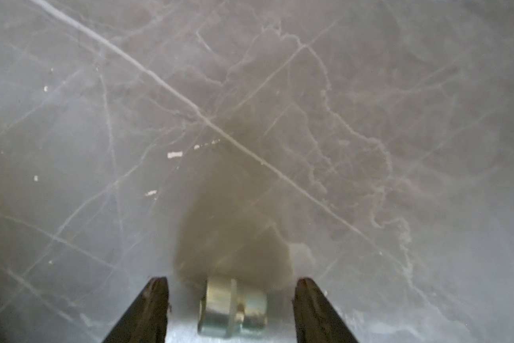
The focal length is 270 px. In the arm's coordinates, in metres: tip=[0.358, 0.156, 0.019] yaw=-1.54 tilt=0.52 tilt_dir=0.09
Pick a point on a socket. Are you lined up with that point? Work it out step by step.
Socket: at (231, 308)
Spot straight below the gripper: (225, 276)
Error right in the picture ≈ 0.003 m
Error up in the picture ≈ -0.011 m
Picture right, in the arm's axes = (cos(yaw), sin(yaw)) = (cos(-1.54), sin(-1.54)) = (0.031, -1.000)
Picture up, in the arm's axes = (-sin(yaw), cos(yaw)) = (1.000, 0.031)
Move = error right · picture right + error up · picture up = 0.003 · (0.031, -1.000) + (-0.011) · (1.000, 0.031) = (-0.011, -0.003) m
Target = tip + move = (0.358, 0.156) + (-0.011, -0.003) = (0.347, 0.153) m
Distance to move = √((-0.011)² + (-0.003)²) = 0.011 m
Lined up (within 0.02 m)? 0.011 < 0.02, so yes
